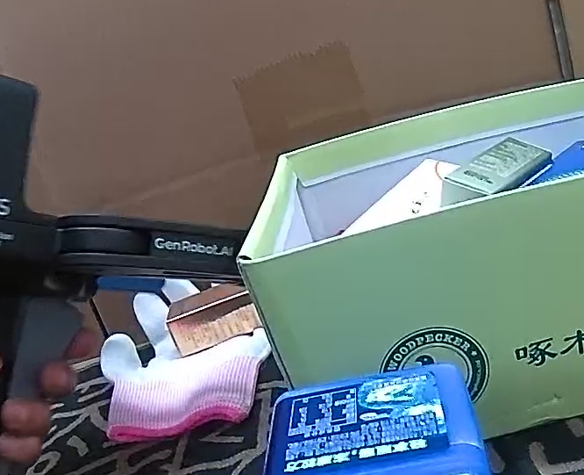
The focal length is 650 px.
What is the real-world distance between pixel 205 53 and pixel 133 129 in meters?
0.07

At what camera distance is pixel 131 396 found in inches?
12.44

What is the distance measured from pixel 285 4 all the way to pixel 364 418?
0.31m

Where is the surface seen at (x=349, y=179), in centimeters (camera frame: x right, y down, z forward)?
(3.2, -3.3, 37.0)

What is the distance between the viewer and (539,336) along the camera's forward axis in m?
0.21

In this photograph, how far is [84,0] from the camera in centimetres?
38.3

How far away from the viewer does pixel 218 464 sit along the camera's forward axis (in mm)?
259

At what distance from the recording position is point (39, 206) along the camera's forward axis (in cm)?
42.3

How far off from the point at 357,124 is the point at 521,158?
0.442 ft

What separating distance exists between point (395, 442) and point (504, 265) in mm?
103

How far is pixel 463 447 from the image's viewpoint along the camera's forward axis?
0.12 m

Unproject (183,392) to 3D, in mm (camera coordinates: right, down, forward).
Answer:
(-53, 73, 308)

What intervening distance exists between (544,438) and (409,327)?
63mm

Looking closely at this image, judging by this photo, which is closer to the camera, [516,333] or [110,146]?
[516,333]

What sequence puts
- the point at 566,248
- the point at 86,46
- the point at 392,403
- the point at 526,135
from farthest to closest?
the point at 86,46 → the point at 526,135 → the point at 566,248 → the point at 392,403

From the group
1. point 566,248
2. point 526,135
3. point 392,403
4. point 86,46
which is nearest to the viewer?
point 392,403

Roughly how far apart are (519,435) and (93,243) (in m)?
0.17

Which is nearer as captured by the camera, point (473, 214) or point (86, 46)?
point (473, 214)

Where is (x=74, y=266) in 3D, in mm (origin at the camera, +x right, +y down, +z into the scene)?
(-81, 8, 235)

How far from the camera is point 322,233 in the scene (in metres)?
0.38

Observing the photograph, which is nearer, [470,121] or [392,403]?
[392,403]

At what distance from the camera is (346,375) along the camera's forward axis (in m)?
0.23

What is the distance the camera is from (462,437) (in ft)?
0.40
